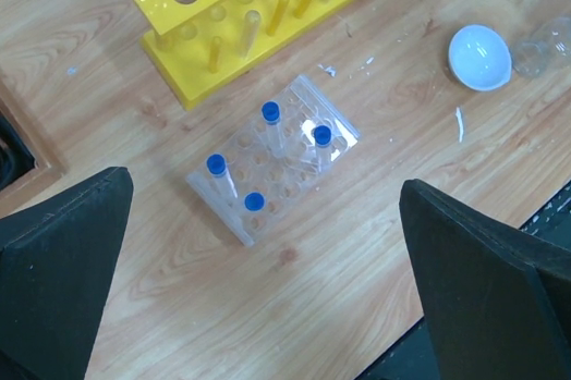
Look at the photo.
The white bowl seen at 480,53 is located 38cm from the end effector's fingertips.
